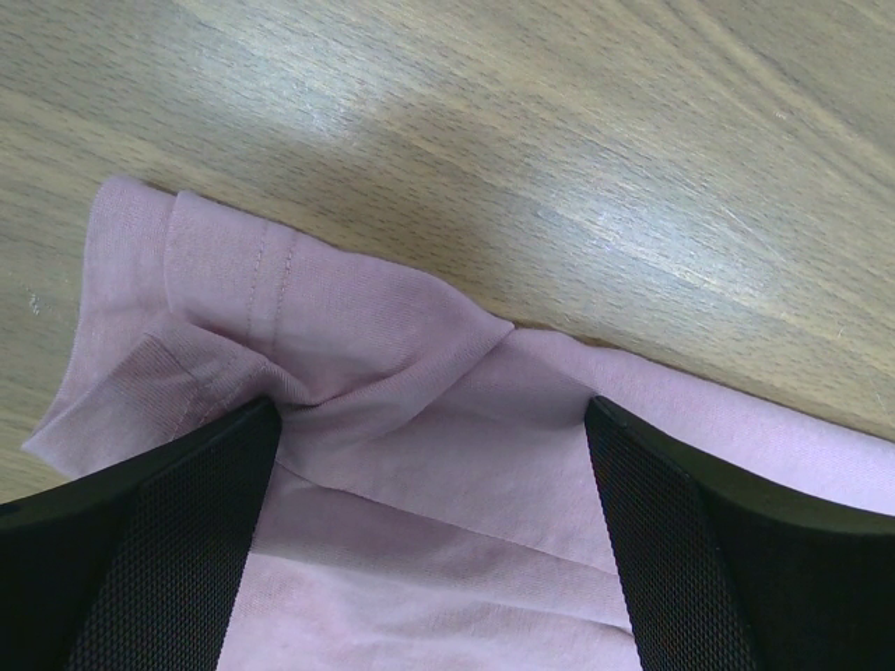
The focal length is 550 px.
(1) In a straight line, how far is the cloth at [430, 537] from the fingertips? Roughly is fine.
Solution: 41 millimeters in a straight line.
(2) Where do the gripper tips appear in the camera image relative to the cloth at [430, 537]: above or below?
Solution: In the camera image, the gripper tips are above the cloth at [430, 537].
